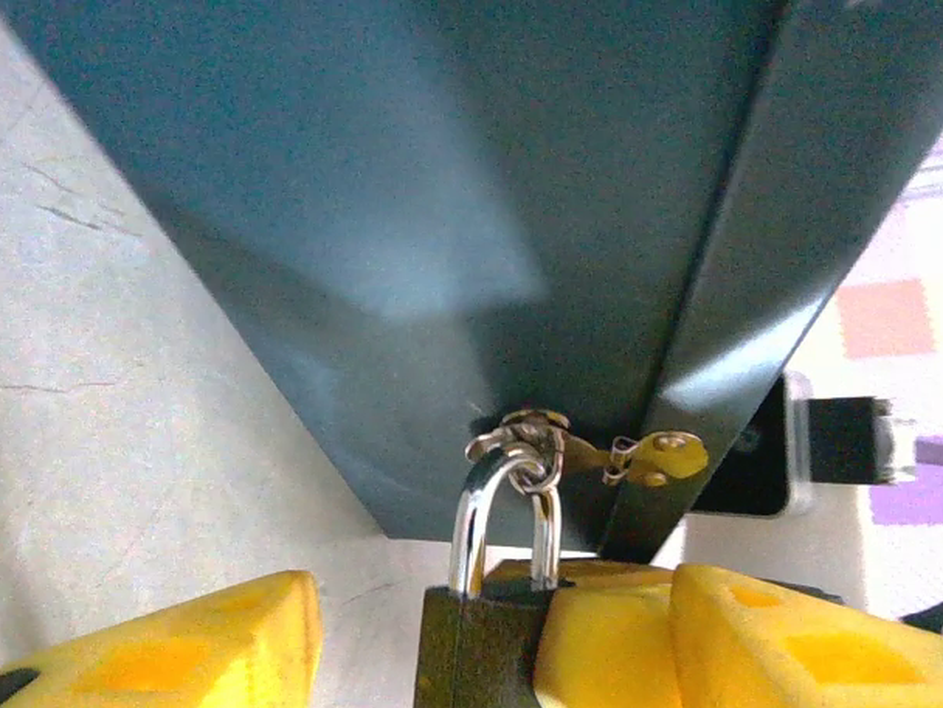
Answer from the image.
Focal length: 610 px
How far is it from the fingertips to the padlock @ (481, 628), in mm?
3 millimeters
